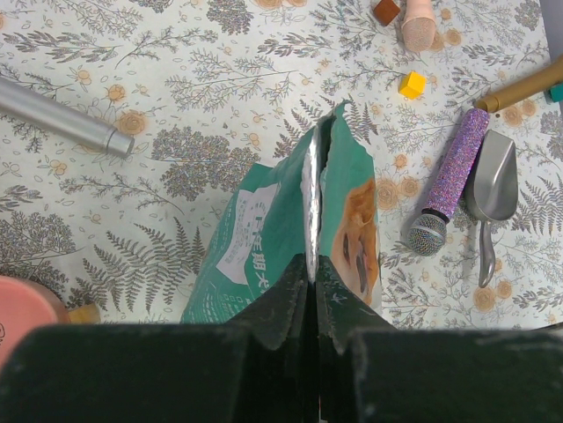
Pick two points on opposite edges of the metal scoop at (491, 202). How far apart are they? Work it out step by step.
True size ≈ 22.1 cm
Endpoints: (491, 130), (491, 278)
Size in the image = 278 - 130 = 148 px
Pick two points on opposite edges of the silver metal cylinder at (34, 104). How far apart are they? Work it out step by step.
True size ≈ 3.1 cm
Endpoints: (27, 122), (39, 94)
Size in the image = sqrt((39 - 27)^2 + (122 - 94)^2) = 30 px
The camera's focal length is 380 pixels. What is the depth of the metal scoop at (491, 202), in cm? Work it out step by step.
Distance = focal length * true size / size in the image = 380 * 22.1 / 148 = 56.7 cm
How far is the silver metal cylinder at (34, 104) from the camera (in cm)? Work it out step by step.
Distance = focal length * true size / size in the image = 380 * 3.1 / 30 = 39.3 cm
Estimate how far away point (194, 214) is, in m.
0.45
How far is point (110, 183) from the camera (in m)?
0.42
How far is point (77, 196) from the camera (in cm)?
41.3
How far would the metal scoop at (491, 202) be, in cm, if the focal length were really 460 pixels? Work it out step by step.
Distance = focal length * true size / size in the image = 460 * 22.1 / 148 = 68.7 cm
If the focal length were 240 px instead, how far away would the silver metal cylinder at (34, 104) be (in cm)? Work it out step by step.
Distance = focal length * true size / size in the image = 240 * 3.1 / 30 = 24.8 cm
